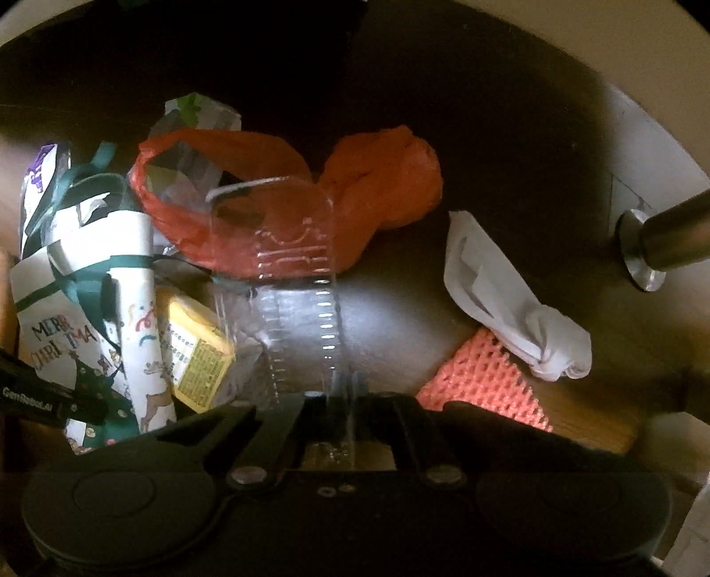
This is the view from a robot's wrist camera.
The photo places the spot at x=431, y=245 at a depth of 21 centimetres.
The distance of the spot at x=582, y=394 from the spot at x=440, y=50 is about 31 centimetres.
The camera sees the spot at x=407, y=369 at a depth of 20 centimetres.
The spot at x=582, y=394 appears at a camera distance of 20 centimetres.
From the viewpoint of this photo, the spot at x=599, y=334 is 21 centimetres away.
